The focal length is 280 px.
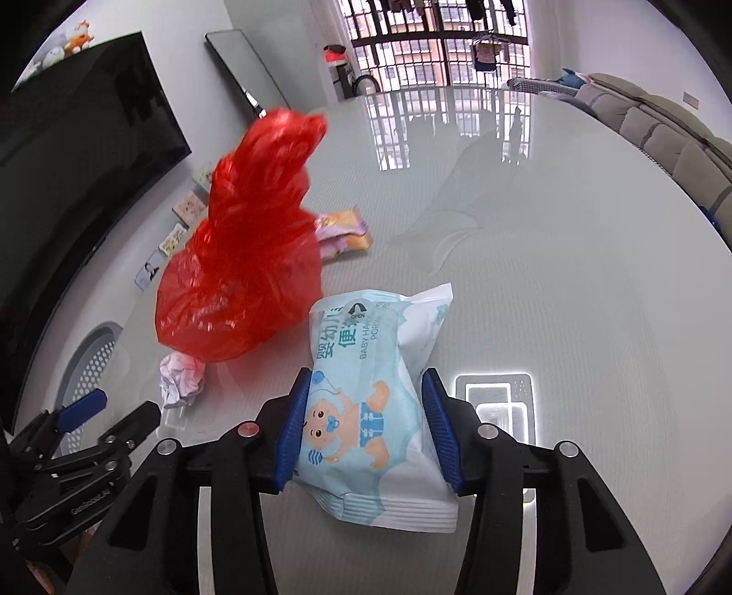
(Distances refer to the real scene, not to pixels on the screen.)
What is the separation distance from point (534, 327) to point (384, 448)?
121mm

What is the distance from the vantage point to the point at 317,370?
0.109 m

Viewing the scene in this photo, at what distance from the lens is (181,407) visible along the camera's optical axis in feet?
0.537

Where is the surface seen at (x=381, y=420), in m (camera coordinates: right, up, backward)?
(0.005, -0.036, -0.088)

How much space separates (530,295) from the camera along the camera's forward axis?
0.537 feet

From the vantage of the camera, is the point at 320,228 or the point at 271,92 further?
the point at 271,92

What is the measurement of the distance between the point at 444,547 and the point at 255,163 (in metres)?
0.179

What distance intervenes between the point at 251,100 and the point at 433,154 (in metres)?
1.735

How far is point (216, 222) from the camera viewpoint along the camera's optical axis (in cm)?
10.4

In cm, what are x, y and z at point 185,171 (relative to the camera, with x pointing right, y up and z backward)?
(-94.2, 72.7, -109.3)

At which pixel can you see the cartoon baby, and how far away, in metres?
(370, 402), 0.093 metres

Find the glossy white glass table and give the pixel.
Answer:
(572, 284)

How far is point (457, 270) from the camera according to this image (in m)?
0.189

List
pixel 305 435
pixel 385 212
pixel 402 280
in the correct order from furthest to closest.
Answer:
1. pixel 385 212
2. pixel 402 280
3. pixel 305 435

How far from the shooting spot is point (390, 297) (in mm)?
125

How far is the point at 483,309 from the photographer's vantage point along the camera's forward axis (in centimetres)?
16.6

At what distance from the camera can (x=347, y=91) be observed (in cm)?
229.2

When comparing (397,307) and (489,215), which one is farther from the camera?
(489,215)

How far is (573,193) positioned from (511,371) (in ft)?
0.764
